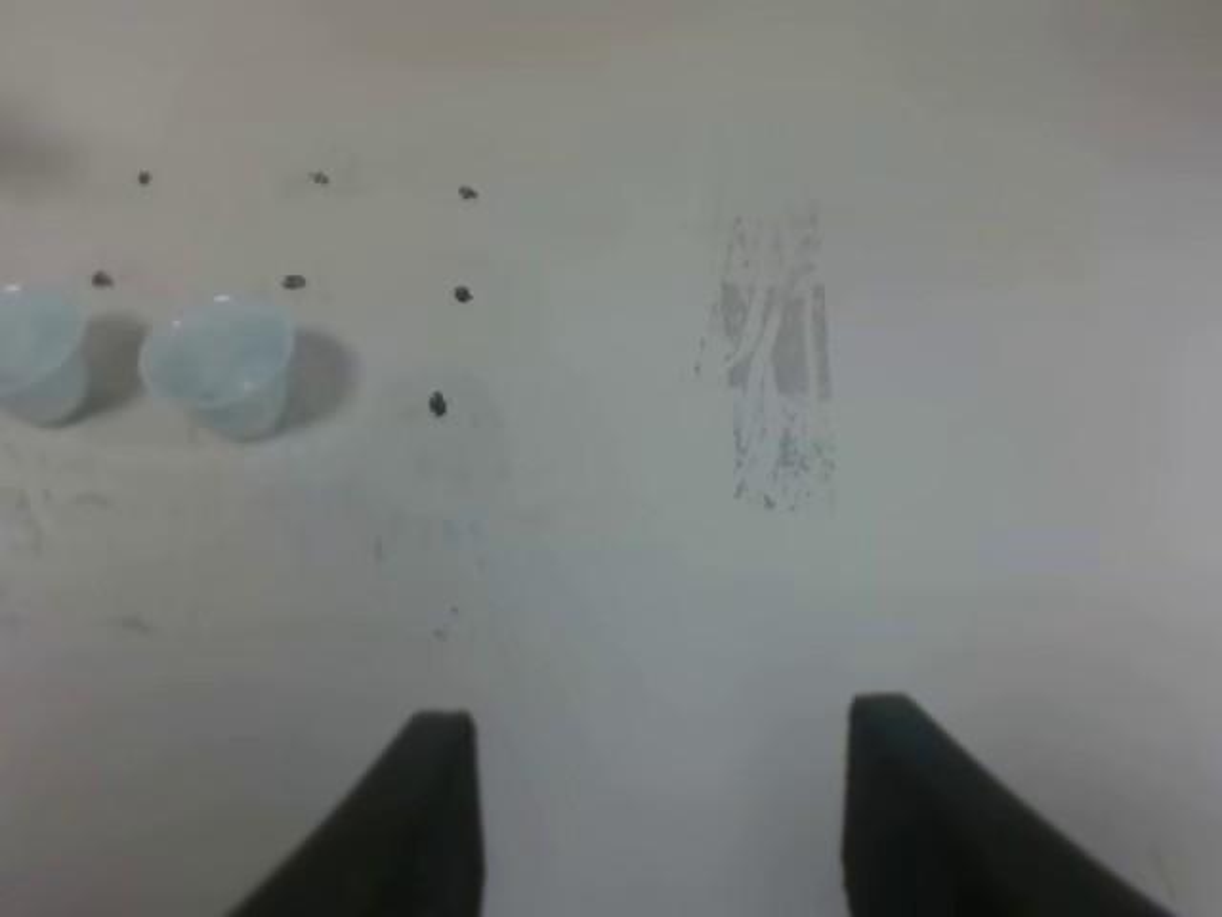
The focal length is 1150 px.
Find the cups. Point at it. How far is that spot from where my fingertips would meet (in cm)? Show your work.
Where the fingertips would meet: pixel (652, 761), depth ≈ 12.0 cm
Cups: pixel (29, 352), depth ≈ 47.4 cm
Ahead = object depth - fingertip depth = 47.4 - 12.0 = 35.4 cm
Right of the fingertips ≈ -24.0 cm
Down from the fingertips ≈ -7.7 cm
Straight-line distance = sqrt(ahead^2 + right^2 + down^2) = sqrt(35.4^2 + (-24.0)^2 + (-7.7)^2) = 43.5 cm
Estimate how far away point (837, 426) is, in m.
0.47
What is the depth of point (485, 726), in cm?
38.9
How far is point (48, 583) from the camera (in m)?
0.43
